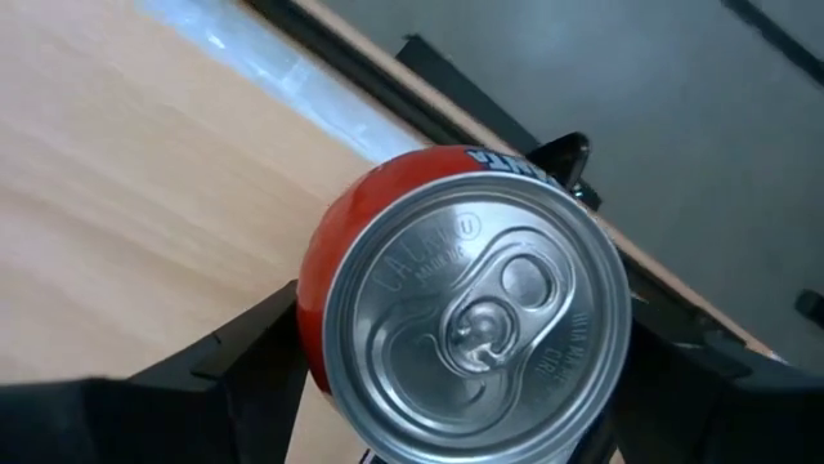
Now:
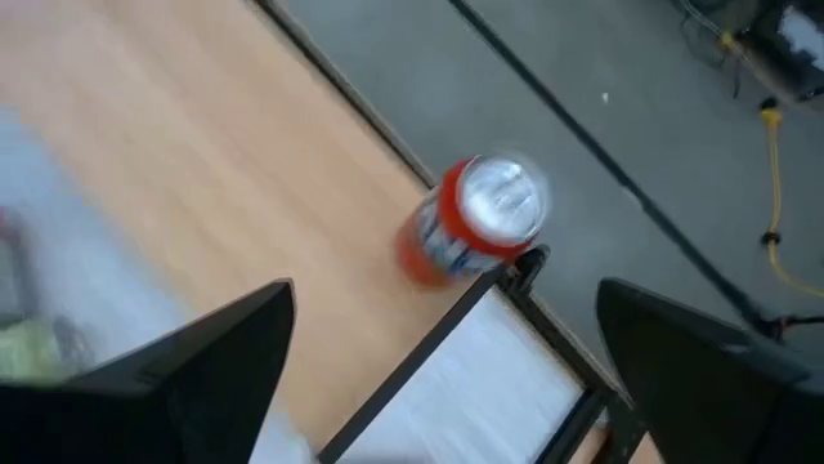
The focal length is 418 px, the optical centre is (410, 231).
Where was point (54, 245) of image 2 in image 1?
out of view
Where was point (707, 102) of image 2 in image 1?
out of view
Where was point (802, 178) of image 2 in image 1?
out of view
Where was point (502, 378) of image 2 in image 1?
hidden
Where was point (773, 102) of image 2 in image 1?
out of view
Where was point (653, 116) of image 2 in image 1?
out of view
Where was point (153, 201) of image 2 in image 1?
out of view
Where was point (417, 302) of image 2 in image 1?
hidden
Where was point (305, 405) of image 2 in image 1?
out of view
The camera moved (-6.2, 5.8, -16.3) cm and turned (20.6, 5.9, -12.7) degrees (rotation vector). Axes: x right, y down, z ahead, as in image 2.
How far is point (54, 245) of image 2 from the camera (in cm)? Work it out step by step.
In image 1: out of view, so can't triangulate
Depth by eye ≈ 38.7 cm
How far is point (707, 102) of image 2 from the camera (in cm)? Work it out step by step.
In image 1: out of view, so can't triangulate
Depth by eye ≈ 207.6 cm
